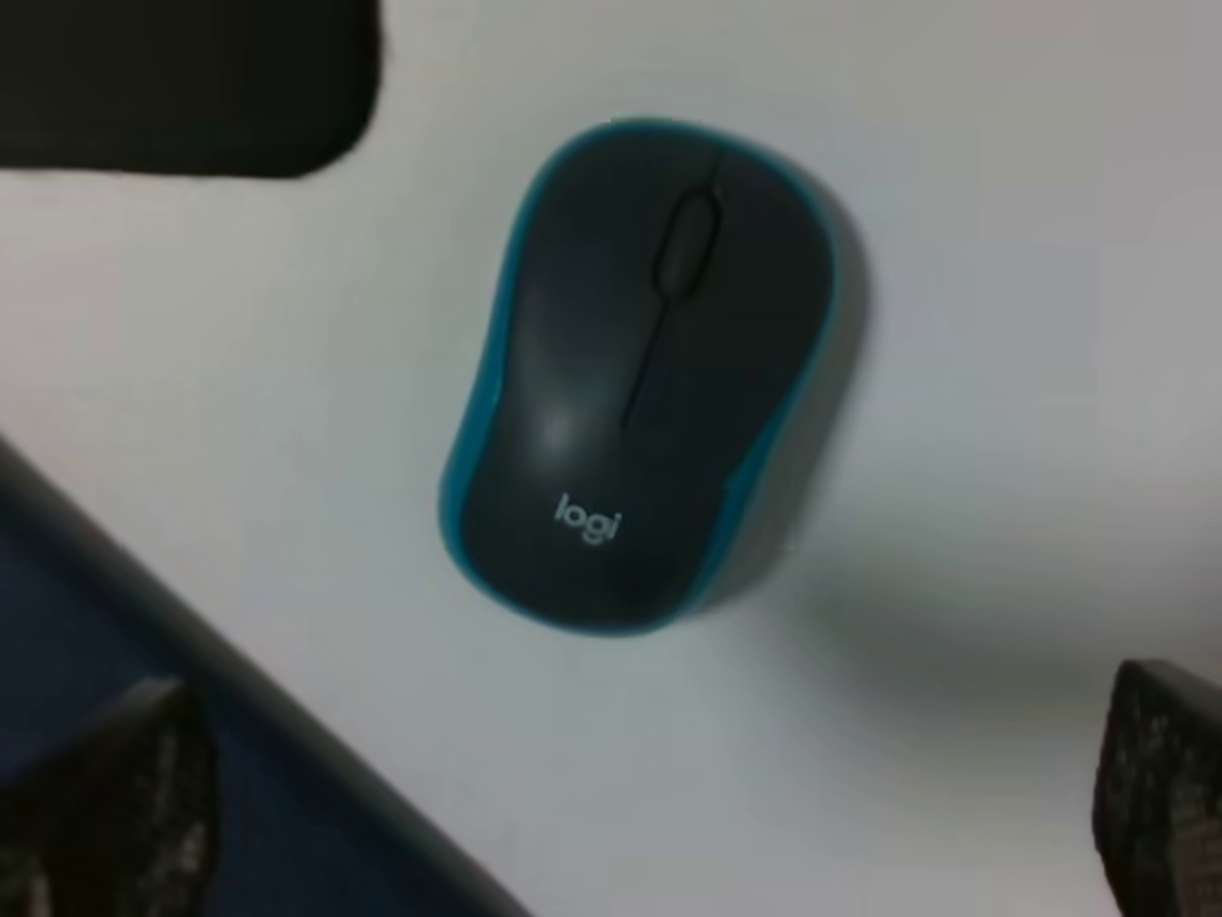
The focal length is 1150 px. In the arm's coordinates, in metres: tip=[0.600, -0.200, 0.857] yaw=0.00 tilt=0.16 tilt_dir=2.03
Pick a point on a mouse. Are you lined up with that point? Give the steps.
Mouse: pixel (669, 300)
Going straight down, the gripper lands at: (666, 537)
Error right in the image: about 0.000 m
Error up in the image: about 0.039 m
Image right, in the arm's axes = (cos(yaw), sin(yaw)) = (cos(0.00), sin(0.00)) = (1.000, 0.000)
Image up, in the arm's axes = (-sin(yaw), cos(yaw)) = (0.000, 1.000)
Move = error right * image right + error up * image up = 0.000 * (1.000, 0.000) + 0.039 * (0.000, 1.000) = (0.000, 0.039) m
Target = tip + move = (0.600, -0.200) + (0.000, 0.039) = (0.600, -0.161) m
Length of the move = sqrt(0.000^2 + 0.039^2) = 0.039 m
Lined up (within 0.02 m)? 0.039 >= 0.02, so no
